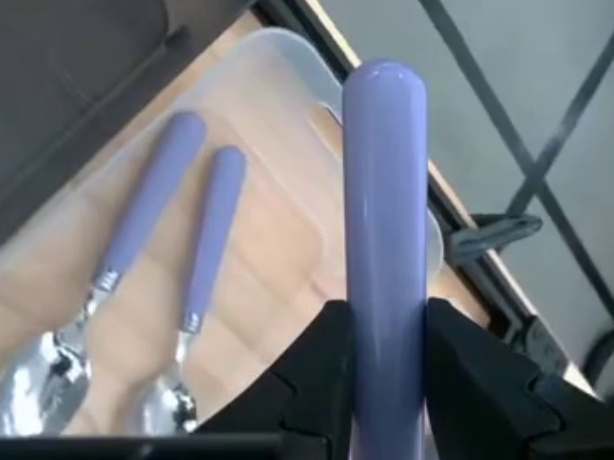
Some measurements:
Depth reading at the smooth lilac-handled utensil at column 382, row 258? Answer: In this image, the depth of the smooth lilac-handled utensil at column 382, row 258 is roughly 3.8 inches.
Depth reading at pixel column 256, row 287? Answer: In this image, the depth of pixel column 256, row 287 is roughly 11.7 inches.
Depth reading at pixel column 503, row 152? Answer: In this image, the depth of pixel column 503, row 152 is roughly 67.9 inches.
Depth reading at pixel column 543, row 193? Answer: In this image, the depth of pixel column 543, row 193 is roughly 72.4 inches.
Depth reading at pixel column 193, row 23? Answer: In this image, the depth of pixel column 193, row 23 is roughly 10.5 inches.
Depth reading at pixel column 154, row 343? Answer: In this image, the depth of pixel column 154, row 343 is roughly 10.6 inches.
